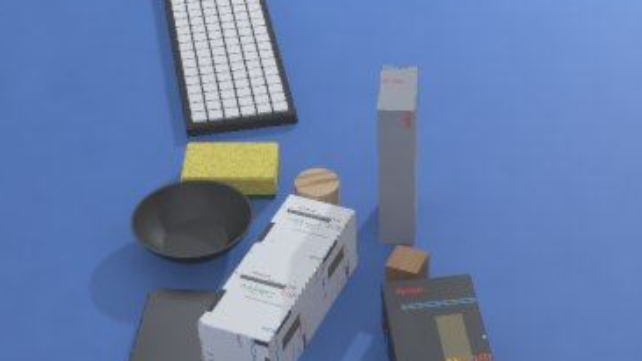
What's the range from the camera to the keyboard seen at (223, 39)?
5.8 feet
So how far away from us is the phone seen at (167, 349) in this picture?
4.5 feet
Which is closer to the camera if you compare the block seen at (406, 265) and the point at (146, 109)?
the block seen at (406, 265)
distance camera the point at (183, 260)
4.7 feet
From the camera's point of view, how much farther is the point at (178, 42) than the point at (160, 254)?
1.1 feet
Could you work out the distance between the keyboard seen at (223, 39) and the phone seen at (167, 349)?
1.8 feet
